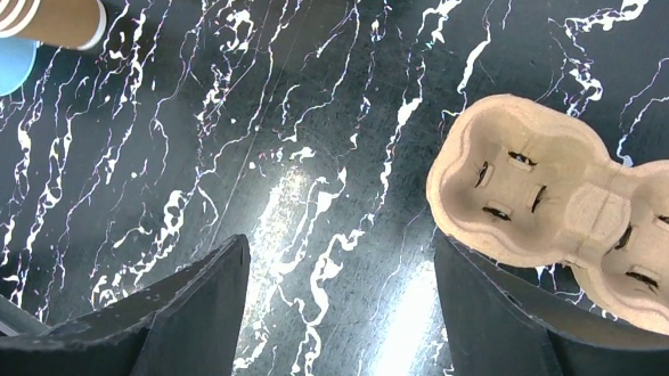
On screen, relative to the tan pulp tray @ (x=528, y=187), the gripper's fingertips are lower.
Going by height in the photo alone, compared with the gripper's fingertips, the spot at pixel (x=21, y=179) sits higher.
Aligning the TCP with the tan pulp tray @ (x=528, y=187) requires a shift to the right.
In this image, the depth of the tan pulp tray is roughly 33.1 centimetres.
